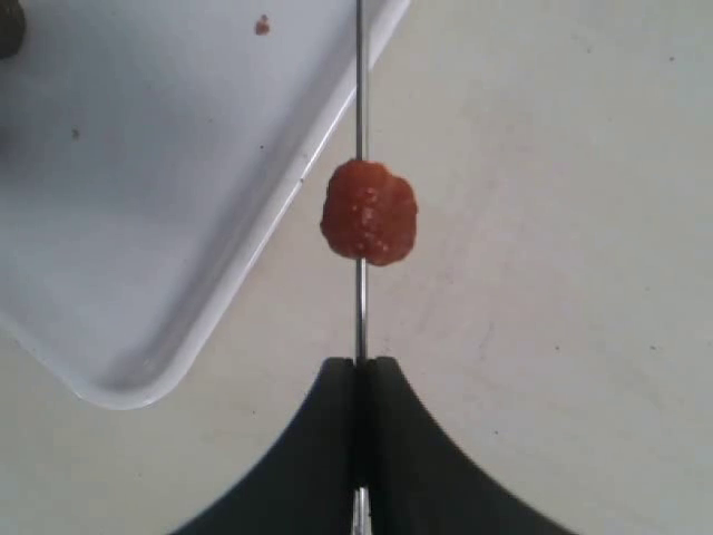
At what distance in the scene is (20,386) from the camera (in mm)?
217

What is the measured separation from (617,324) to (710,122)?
6.4 cm

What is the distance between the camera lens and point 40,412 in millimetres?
214

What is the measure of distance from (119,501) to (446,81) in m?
0.190

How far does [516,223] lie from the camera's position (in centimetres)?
17.2

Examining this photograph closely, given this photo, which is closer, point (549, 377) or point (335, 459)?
point (335, 459)

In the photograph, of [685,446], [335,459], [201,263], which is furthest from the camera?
[201,263]

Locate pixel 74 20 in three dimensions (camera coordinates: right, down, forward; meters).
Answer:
(-0.108, -0.086, 0.213)

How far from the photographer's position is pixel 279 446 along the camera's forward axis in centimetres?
8.2

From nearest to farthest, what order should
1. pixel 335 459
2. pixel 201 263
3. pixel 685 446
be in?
pixel 335 459
pixel 685 446
pixel 201 263

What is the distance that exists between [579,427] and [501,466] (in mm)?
26

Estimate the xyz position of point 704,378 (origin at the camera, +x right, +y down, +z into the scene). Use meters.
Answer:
(0.100, 0.038, 0.158)

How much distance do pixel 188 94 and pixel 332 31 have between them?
0.057m

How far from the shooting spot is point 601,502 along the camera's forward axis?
0.164m

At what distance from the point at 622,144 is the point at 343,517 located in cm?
14.4

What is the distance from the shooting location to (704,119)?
0.525 feet

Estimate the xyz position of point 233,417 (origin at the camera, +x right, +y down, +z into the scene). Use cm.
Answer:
(-4.3, 6.1, 19.4)

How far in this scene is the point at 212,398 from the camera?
19.6 cm

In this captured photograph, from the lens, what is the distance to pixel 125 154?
206 mm

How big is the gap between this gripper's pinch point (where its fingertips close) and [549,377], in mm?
76

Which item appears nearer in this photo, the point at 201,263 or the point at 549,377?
the point at 549,377

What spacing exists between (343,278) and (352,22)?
0.086 metres

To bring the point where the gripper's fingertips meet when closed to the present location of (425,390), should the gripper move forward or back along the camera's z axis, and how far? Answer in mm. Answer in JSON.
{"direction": "forward", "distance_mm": 58}

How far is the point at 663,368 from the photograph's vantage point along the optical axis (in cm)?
16.1

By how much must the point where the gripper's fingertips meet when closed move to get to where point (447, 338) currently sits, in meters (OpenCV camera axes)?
(0.028, -0.004, 0.056)

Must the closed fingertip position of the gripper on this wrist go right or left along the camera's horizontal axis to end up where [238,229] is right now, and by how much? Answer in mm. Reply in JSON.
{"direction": "left", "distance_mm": 42}

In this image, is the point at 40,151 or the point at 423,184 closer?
the point at 423,184
